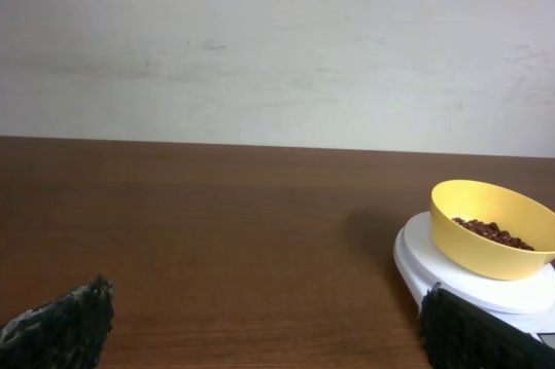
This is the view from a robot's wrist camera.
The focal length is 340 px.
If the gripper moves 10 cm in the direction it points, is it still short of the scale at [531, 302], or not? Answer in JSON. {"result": true}
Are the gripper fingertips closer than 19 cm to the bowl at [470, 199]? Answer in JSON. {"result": false}
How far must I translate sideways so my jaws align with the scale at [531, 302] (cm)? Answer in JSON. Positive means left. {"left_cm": -22.6}
